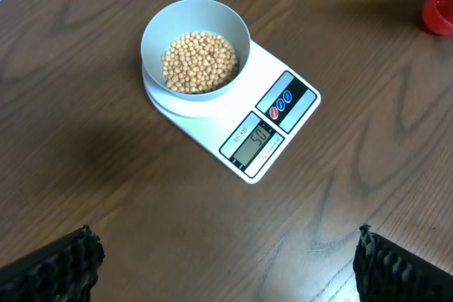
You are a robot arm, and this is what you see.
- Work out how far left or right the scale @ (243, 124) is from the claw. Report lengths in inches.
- 0.7 inches to the right
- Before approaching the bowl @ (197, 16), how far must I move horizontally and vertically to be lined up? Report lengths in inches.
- 1.5 inches to the left and 2.9 inches up
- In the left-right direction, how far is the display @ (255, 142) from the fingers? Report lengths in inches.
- 1.3 inches to the right
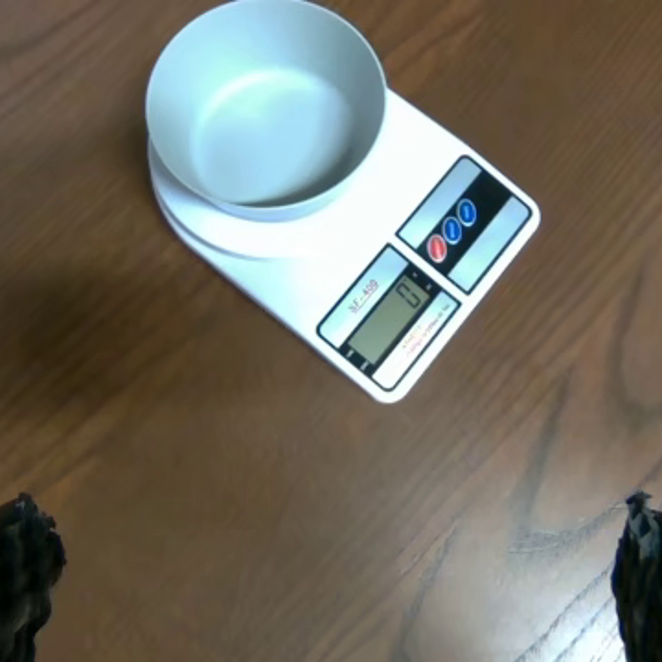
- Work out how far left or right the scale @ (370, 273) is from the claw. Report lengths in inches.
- 0.7 inches to the right
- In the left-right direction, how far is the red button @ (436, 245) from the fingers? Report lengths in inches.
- 2.2 inches to the right
